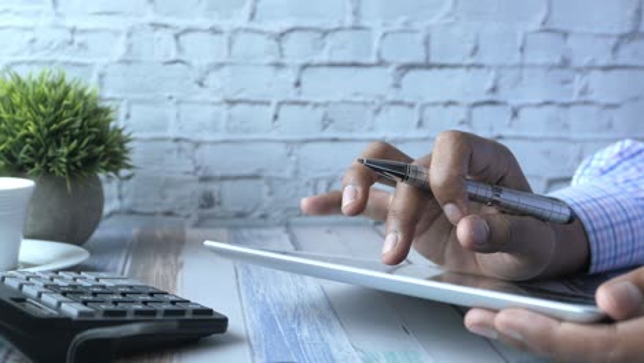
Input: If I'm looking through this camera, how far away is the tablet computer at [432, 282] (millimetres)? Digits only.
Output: 793
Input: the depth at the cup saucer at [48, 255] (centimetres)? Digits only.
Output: 101
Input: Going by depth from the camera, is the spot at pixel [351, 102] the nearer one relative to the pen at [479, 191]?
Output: No.
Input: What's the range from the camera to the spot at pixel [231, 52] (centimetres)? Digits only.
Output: 129
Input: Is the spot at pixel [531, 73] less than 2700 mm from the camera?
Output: Yes.
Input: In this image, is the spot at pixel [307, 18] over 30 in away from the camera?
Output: Yes.
